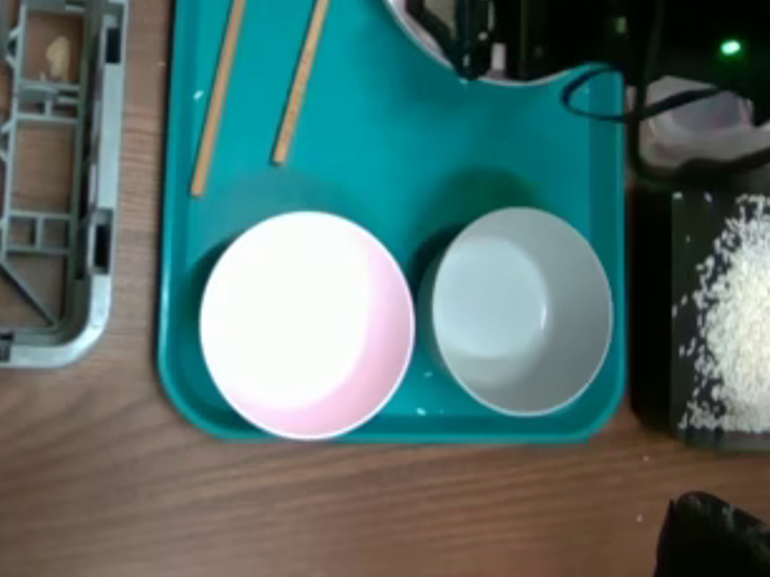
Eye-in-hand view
### Along the viewing direction, how far away is the pink bowl at pixel (308, 331) (centimetres)?
Roughly 46.3cm.

### What's the pink bowl at pixel (308, 331)'s width (centimetres)?
Roughly 11.9cm.

### Guess how far the teal tray is from the lens. I need it in centimetres.
Roughly 51.9cm.

